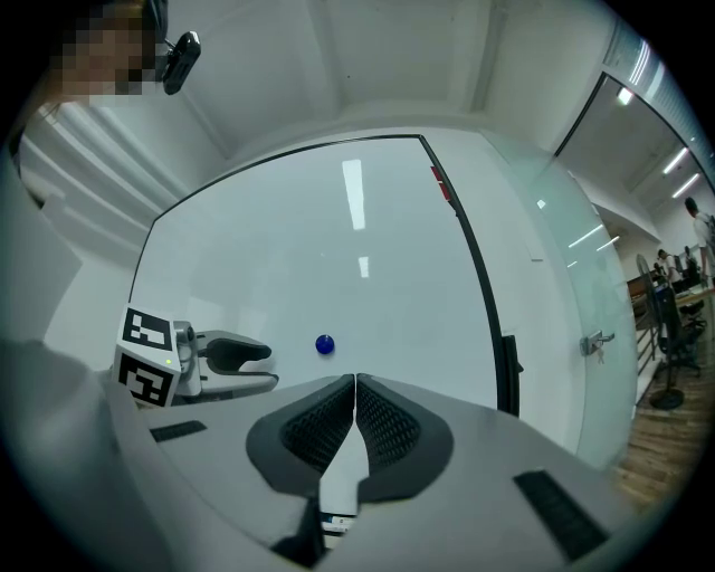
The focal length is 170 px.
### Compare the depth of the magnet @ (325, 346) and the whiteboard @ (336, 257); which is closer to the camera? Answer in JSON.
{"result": "magnet"}

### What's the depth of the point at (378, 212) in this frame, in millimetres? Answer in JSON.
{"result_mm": 315}

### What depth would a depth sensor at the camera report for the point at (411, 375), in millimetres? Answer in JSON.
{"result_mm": 231}

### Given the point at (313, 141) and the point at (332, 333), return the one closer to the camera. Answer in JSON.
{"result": "point at (332, 333)"}

